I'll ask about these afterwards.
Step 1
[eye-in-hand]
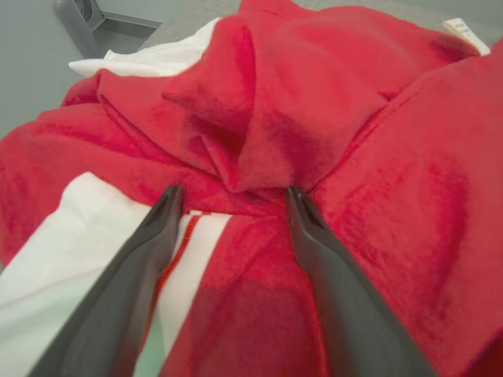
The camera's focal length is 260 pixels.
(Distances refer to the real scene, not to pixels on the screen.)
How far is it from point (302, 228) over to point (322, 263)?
0.013 m
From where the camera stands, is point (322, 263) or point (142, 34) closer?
point (322, 263)
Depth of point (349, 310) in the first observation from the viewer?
0.064 m
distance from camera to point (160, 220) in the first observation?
0.081 m
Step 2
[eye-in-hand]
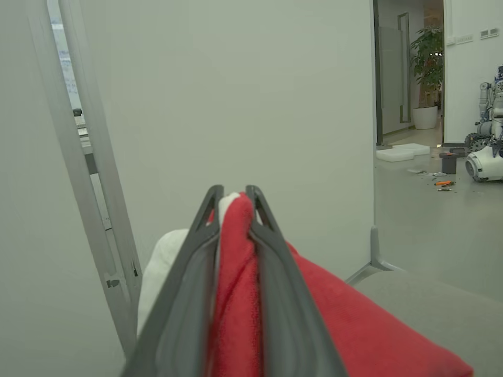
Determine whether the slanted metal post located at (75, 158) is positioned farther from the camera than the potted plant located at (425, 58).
no
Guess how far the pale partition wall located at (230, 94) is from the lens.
0.643 m
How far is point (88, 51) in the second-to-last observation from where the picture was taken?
0.479 m
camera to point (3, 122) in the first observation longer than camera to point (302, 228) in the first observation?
yes
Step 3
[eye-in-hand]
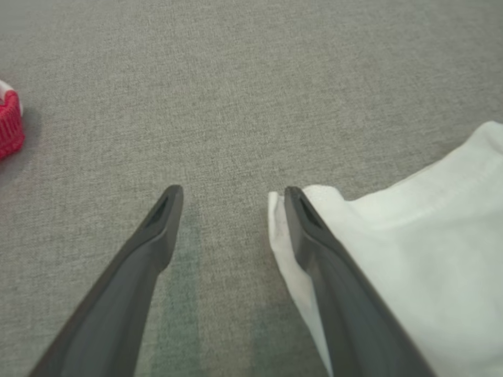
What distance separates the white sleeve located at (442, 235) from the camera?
0.112 m
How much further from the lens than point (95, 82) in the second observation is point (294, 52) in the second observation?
0.301 m
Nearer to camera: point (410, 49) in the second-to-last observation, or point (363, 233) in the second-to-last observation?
point (363, 233) in the second-to-last observation
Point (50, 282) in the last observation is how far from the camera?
0.105 m
